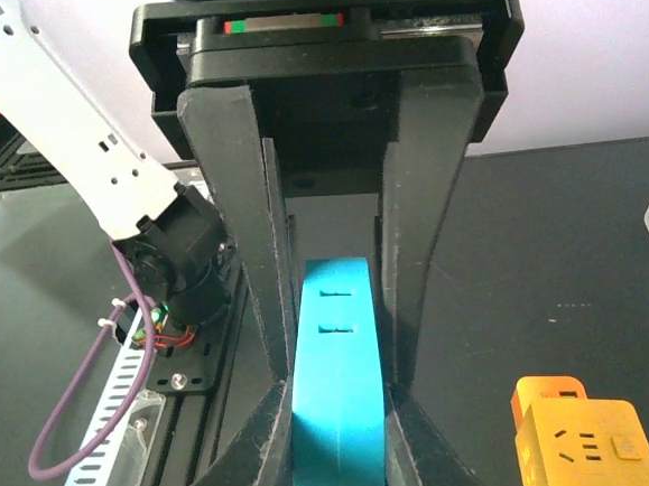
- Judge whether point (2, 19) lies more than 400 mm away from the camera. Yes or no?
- No.
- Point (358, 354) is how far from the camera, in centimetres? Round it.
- About 8 cm.
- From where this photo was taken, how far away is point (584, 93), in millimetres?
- About 617 mm.
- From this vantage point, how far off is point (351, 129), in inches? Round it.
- About 5 in.
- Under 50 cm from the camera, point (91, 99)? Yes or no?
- Yes.
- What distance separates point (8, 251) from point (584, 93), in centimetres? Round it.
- About 86 cm.
